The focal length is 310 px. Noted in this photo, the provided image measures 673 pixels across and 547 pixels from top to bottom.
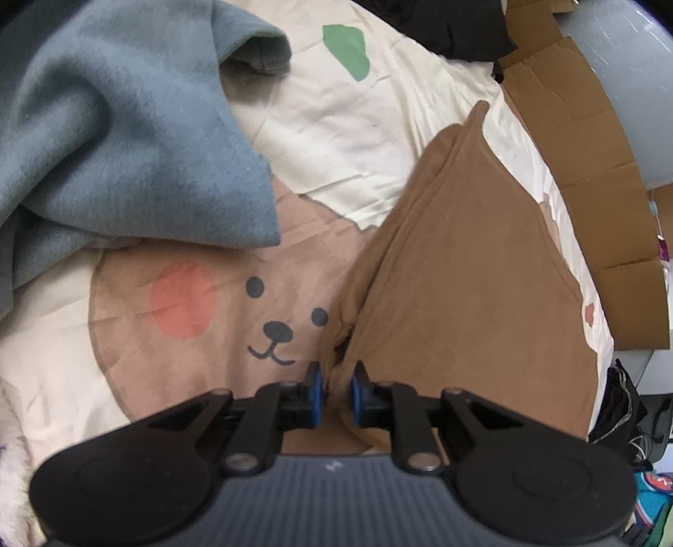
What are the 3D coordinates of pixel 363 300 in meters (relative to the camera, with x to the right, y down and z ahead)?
(0.017, 0.005, 0.175)

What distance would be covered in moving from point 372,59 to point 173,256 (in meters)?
0.23

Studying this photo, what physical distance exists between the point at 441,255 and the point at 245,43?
0.19 metres

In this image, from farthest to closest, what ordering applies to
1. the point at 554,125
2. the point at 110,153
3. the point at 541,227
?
the point at 554,125, the point at 541,227, the point at 110,153

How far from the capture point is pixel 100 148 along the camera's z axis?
8.3 centimetres

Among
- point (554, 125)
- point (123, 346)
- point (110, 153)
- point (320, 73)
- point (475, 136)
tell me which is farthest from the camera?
point (554, 125)

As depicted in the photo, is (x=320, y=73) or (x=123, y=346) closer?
(x=123, y=346)

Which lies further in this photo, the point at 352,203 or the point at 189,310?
the point at 352,203

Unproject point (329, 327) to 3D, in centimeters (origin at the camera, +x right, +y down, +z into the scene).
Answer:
(-0.2, 1.9, 16.8)

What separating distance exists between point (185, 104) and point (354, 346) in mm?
138

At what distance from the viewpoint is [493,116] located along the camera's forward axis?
334mm

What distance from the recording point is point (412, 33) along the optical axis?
0.25 m

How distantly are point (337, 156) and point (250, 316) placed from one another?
0.396ft

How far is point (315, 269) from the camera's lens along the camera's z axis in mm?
175

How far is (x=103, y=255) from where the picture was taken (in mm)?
116

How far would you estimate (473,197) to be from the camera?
0.805ft

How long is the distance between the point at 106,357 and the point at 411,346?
16.9 centimetres

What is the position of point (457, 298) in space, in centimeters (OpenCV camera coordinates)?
(9.1, 0.5, 21.7)

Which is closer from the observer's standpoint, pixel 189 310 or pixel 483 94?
pixel 189 310

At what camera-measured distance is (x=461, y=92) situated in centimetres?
29.4

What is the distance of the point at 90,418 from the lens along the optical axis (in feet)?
0.32

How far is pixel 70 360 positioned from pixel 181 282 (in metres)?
0.07

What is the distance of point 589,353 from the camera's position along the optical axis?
403 mm
